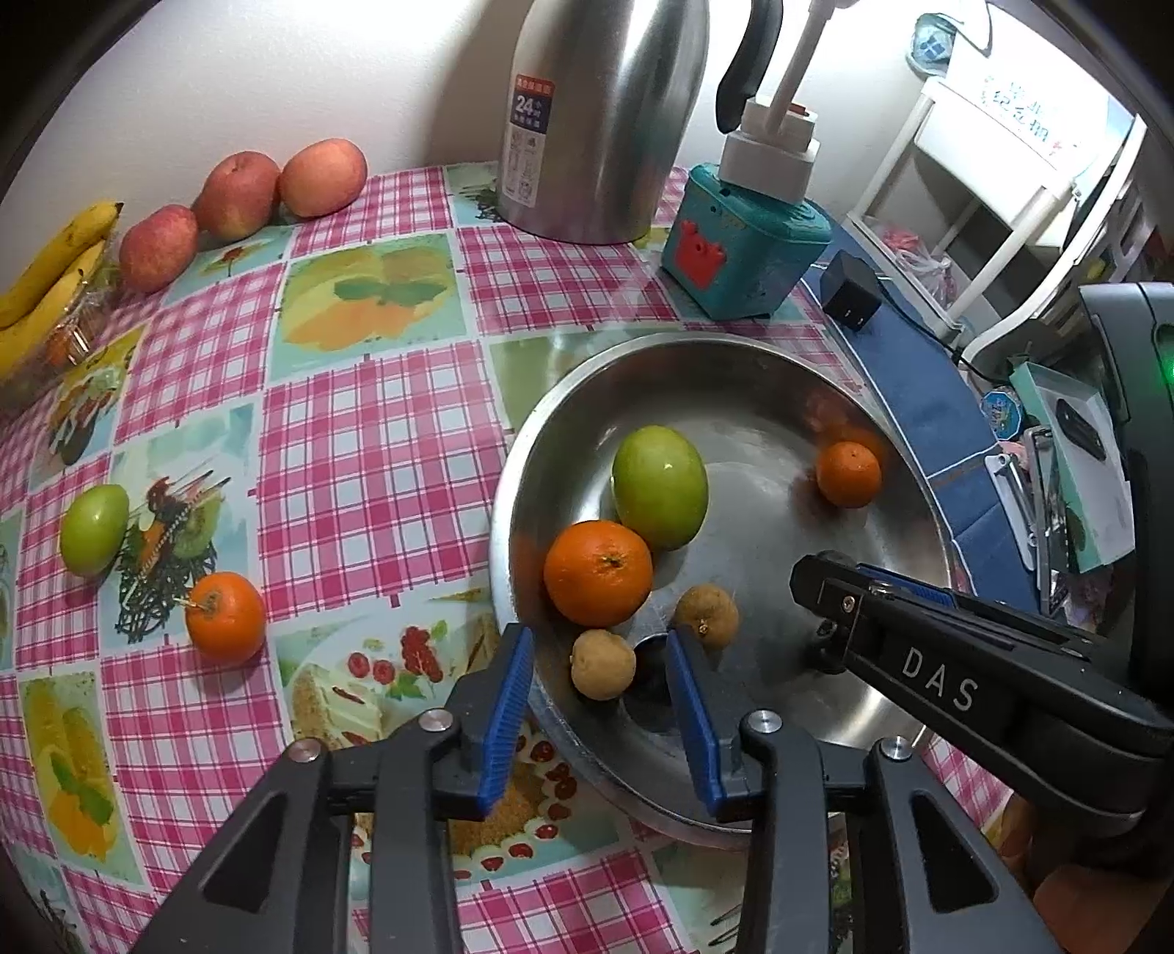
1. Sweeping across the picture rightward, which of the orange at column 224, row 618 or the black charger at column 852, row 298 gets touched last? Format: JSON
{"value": "the black charger"}
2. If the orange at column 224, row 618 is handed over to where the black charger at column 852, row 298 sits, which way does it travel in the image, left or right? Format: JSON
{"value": "right"}
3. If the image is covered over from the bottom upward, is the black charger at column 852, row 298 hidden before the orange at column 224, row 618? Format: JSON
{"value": "no"}
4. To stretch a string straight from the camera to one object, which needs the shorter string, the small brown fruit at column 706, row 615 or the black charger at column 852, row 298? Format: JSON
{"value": "the small brown fruit"}
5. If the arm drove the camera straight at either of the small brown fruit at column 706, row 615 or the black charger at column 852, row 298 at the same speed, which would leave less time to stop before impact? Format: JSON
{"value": "the small brown fruit"}
